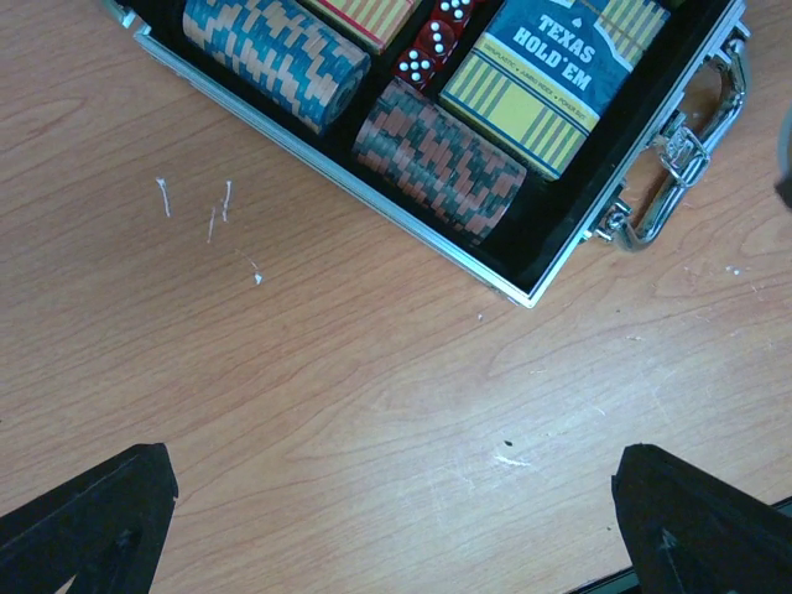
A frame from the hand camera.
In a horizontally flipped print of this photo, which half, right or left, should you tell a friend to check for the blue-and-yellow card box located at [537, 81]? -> left
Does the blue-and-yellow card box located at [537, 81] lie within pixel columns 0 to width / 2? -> no
